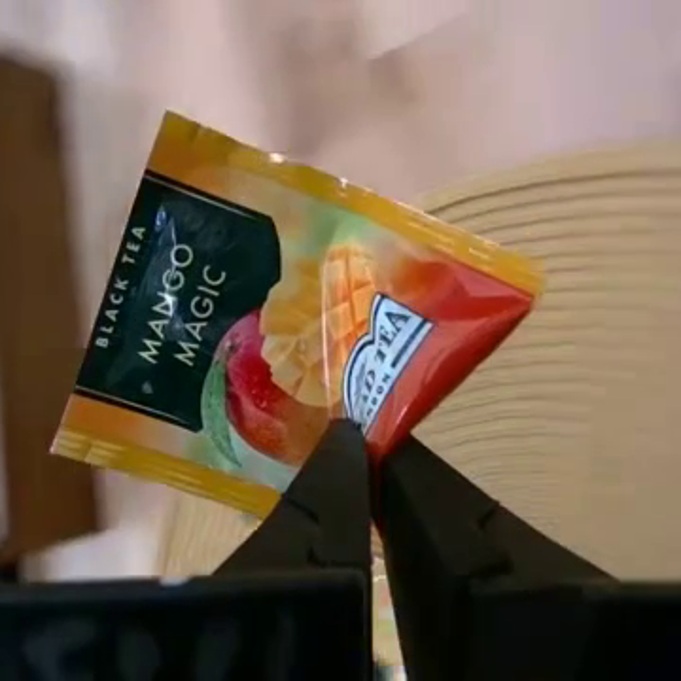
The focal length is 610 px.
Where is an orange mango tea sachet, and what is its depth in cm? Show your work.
Location: (279, 324)
Edges: (233, 507), (358, 188)
Apparent size = sqrt((358 - 233)^2 + (507 - 188)^2) = 343 px
Actual size: about 6.8 cm
Distance = focal length * actual size / apparent size = 610 * 6.8 / 343 = 12.1 cm
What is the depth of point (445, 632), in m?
0.067
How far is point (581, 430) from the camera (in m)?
0.174
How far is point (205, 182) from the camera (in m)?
0.119
